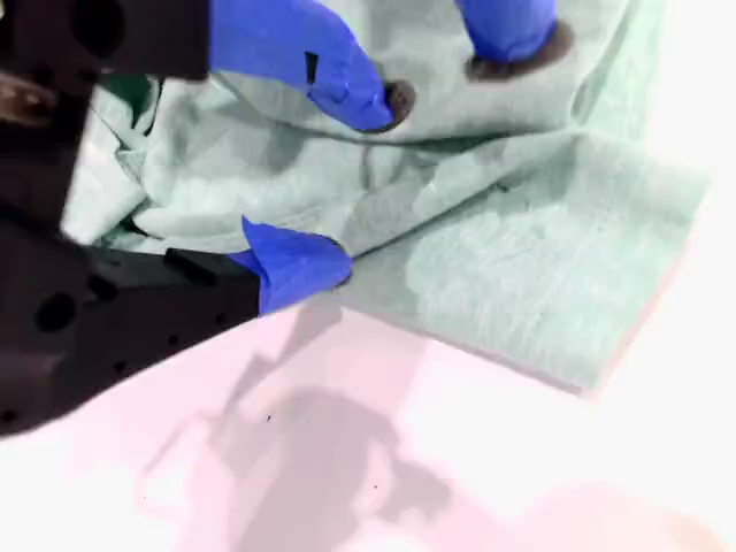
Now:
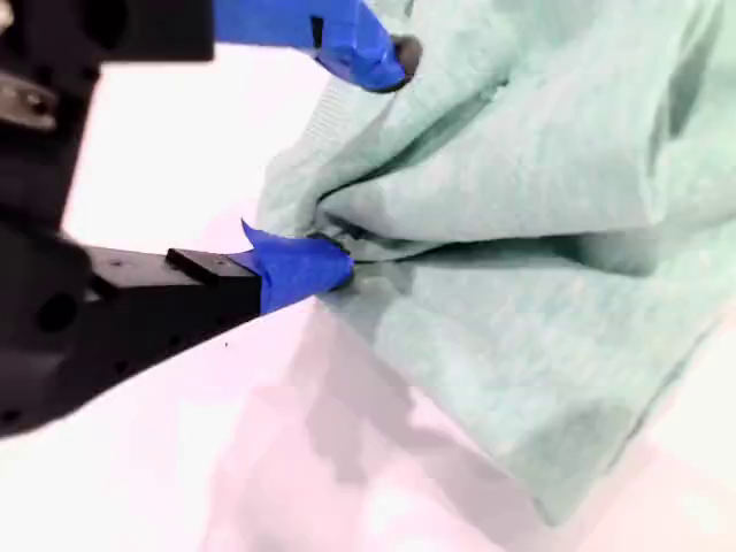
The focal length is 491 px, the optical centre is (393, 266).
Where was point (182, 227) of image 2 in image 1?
out of view
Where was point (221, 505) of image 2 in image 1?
out of view
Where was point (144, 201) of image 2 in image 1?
out of view
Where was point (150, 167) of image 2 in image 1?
out of view
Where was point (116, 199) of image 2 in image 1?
out of view
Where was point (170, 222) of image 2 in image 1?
out of view
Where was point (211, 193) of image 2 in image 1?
out of view
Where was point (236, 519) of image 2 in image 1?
out of view
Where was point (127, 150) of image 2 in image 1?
out of view
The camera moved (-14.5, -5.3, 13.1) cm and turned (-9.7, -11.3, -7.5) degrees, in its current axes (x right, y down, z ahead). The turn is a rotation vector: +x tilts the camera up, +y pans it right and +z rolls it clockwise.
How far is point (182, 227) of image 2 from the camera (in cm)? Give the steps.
In image 1: out of view, so can't triangulate
Depth by eye ≈ 26.4 cm
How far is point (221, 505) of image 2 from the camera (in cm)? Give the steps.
In image 1: out of view, so can't triangulate
Depth by eye ≈ 21.3 cm
